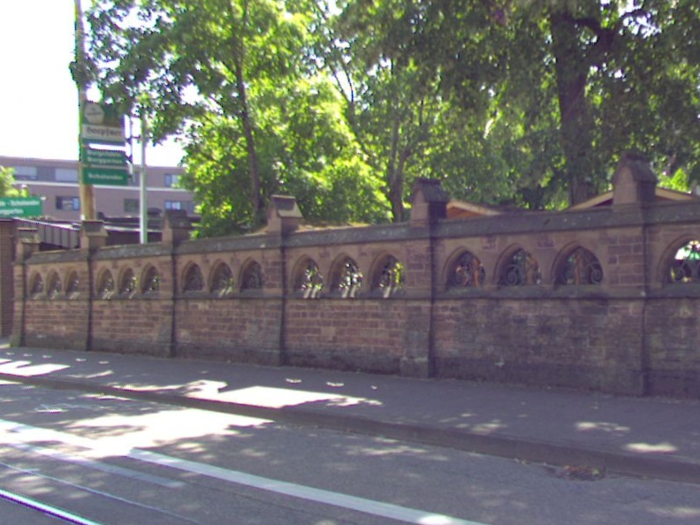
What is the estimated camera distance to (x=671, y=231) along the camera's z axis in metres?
9.84

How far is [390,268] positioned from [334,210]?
6.80 meters

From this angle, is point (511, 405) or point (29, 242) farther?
point (29, 242)

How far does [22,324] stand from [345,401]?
1419 centimetres

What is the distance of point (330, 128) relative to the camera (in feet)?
62.2

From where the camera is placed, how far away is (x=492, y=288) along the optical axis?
470 inches

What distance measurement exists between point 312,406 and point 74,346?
36.1 feet

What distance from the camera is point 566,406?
9.97 metres

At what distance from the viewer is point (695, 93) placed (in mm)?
15082

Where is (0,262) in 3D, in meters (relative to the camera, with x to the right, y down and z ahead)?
(-9.96, 0.03, 27.34)

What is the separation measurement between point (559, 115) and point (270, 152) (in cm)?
755

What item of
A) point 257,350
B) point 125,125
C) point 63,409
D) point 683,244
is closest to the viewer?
point 683,244

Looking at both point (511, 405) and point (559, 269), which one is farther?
point (559, 269)

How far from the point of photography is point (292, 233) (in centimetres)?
1555

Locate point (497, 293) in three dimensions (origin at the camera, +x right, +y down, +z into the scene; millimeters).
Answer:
(2010, 409, 11824)

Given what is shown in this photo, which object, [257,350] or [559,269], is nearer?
[559,269]

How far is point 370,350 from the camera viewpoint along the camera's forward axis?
13.7 m

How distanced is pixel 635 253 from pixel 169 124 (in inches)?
474

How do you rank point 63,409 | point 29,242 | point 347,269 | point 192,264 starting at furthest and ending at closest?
point 29,242, point 192,264, point 347,269, point 63,409

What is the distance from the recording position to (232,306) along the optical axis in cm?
1641

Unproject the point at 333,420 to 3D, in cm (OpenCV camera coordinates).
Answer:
(-16, 177, 1031)

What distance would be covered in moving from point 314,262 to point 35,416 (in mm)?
4814

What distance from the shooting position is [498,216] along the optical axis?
12.0 m
